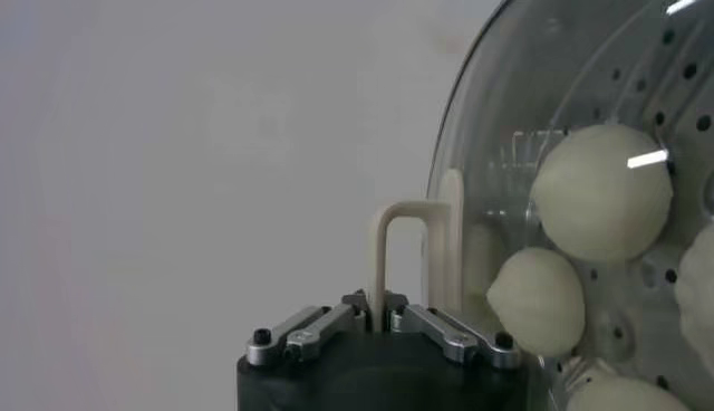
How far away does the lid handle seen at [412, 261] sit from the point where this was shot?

around 52.7 centimeters

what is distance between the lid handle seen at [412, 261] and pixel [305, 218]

around 16.9 centimeters

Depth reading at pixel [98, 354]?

around 50.5 centimeters

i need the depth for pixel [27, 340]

around 49.8 centimeters

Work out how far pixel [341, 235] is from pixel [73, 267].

around 38.5 centimeters

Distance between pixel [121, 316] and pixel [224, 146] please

around 28.2 centimeters

